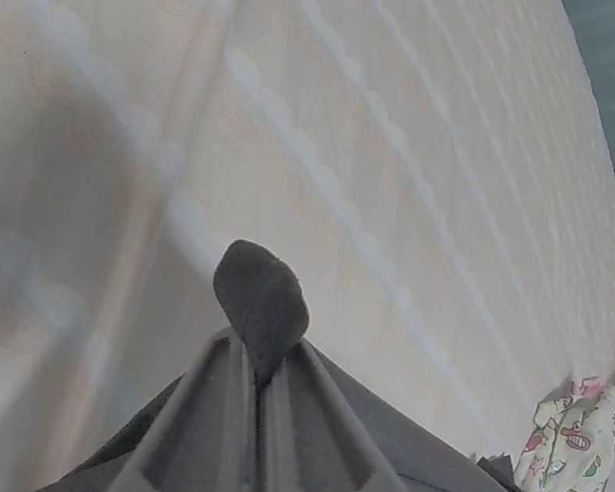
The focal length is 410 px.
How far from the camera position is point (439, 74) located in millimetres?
339

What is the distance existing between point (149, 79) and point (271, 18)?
0.089 metres

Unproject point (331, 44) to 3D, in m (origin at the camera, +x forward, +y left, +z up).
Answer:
(0.244, -0.018, 0.129)

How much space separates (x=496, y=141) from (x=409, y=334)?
0.815ft

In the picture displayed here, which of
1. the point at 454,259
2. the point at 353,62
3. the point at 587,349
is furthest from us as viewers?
the point at 587,349

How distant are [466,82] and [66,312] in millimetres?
391

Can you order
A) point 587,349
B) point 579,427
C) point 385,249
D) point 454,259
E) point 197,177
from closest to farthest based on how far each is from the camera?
point 197,177 < point 385,249 < point 454,259 < point 579,427 < point 587,349

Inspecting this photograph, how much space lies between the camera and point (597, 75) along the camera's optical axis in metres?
1.243

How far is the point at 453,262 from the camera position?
35.6 cm

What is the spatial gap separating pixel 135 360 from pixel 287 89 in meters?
0.160

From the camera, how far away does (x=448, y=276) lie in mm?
350

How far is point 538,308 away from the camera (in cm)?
53.8

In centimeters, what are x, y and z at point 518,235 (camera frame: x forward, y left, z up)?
(47.4, -25.1, 0.2)

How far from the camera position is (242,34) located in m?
0.196

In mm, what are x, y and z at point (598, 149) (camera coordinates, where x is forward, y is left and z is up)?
(964, -784, 205)

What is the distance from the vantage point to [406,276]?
305mm

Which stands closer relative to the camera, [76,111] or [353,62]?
[76,111]

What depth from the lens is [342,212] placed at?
254mm

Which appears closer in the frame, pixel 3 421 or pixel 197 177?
pixel 3 421

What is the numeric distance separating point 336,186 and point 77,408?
0.589ft

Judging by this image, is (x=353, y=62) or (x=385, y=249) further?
(x=385, y=249)

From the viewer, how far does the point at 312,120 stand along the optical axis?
9.19 inches

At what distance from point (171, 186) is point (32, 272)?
6.9 cm
